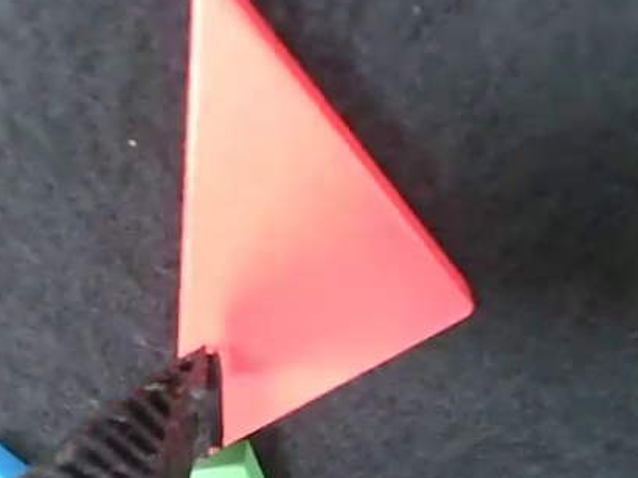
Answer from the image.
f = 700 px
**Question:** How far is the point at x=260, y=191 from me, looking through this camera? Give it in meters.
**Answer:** Approximately 0.109 m.

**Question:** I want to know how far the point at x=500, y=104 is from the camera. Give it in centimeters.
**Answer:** I'd say 10.9 cm.

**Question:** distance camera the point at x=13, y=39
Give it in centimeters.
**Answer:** I'd say 10.3 cm.

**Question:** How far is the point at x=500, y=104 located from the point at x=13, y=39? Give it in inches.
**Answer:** Around 2.9 in, point to point.

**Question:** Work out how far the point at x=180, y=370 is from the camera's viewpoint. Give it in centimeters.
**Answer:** About 11.3 cm from the camera.

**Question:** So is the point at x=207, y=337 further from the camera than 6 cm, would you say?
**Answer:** yes

